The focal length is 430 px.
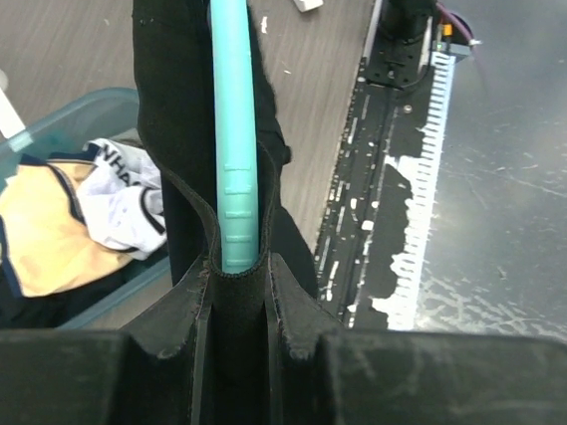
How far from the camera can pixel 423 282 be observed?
1.777 ft

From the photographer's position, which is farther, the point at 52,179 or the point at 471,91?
the point at 471,91

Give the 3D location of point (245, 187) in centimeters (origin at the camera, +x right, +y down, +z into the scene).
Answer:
(-1.0, -0.6, 10.7)

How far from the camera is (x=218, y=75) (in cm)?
11.1

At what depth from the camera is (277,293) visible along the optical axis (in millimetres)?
103

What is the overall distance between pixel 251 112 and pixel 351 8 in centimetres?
62.9

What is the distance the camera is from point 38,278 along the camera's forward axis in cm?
41.2

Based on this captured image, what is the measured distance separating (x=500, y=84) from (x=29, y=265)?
640 mm

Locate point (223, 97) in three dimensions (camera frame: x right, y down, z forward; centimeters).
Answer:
(-1.5, -3.0, 10.9)

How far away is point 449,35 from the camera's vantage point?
647mm

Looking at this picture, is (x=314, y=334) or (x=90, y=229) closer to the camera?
(x=314, y=334)

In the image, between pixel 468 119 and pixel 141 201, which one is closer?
pixel 141 201

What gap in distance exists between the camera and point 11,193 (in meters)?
0.475

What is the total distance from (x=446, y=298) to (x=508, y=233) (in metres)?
0.117

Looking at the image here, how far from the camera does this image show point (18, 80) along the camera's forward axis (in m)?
0.614

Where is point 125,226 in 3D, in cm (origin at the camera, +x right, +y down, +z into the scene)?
(-17.5, 1.5, 46.2)

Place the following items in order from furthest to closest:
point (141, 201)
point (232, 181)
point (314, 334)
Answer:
point (141, 201)
point (232, 181)
point (314, 334)

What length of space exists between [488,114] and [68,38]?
62.8 cm

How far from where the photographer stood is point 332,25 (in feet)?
2.139

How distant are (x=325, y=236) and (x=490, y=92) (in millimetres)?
312

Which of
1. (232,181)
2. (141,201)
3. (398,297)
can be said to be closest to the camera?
(232,181)

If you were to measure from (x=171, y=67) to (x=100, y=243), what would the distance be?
0.374 m

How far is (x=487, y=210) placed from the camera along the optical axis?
1.870ft
